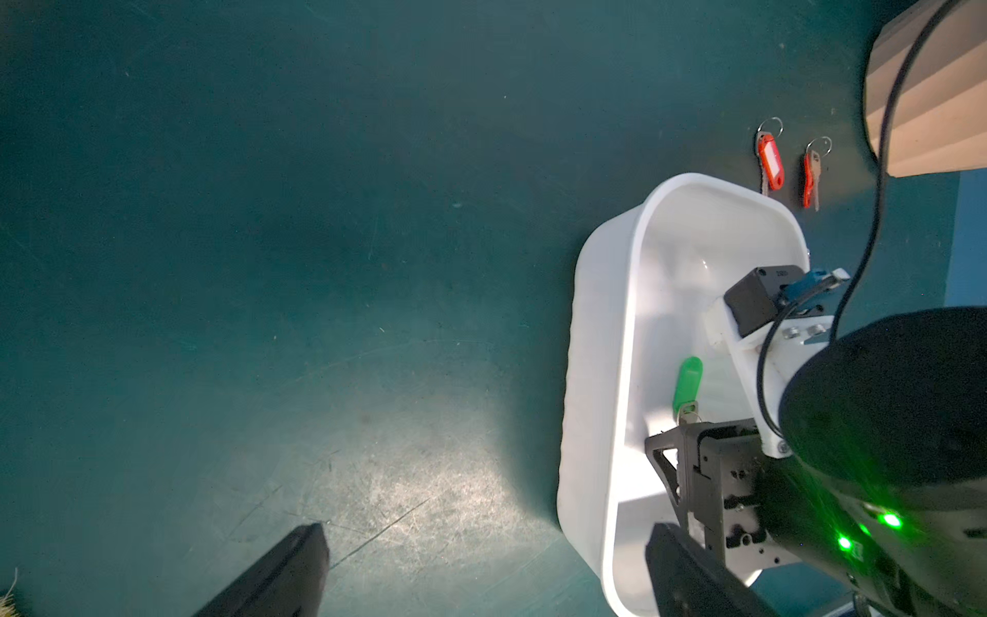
1. How far apart are the fingertips and the box at (593, 348)? Reply in plain English.
I estimate 0.131 m.
